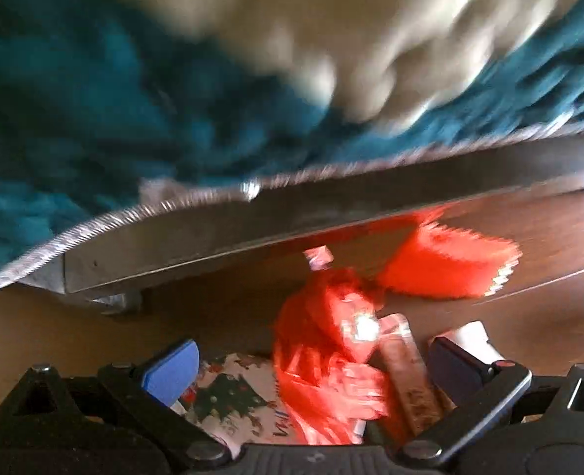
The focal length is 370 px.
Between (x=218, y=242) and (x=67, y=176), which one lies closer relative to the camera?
(x=67, y=176)

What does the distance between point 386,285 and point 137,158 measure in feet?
0.805

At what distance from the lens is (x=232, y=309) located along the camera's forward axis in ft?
1.026

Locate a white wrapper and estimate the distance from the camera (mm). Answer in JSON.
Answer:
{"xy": [239, 398], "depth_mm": 260}

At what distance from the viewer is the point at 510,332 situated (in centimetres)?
26.6

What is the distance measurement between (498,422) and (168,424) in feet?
0.238

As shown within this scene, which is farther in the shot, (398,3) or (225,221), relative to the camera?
(225,221)

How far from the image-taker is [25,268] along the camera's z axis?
0.127 metres

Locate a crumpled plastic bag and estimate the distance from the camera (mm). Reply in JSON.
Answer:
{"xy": [323, 369], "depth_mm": 233}

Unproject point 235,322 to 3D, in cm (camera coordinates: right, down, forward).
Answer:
(-4.9, 7.2, 30.9)

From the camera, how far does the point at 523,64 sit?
0.063 metres

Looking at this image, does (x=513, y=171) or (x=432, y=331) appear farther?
(x=432, y=331)

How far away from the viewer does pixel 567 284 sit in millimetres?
270

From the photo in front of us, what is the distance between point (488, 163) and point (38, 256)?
9.60 inches

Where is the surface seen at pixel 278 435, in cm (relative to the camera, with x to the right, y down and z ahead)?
(-1.2, 14.8, 25.0)

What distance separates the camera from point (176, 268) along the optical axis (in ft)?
0.724

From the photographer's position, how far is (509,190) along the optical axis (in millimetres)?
203

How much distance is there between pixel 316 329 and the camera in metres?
0.252
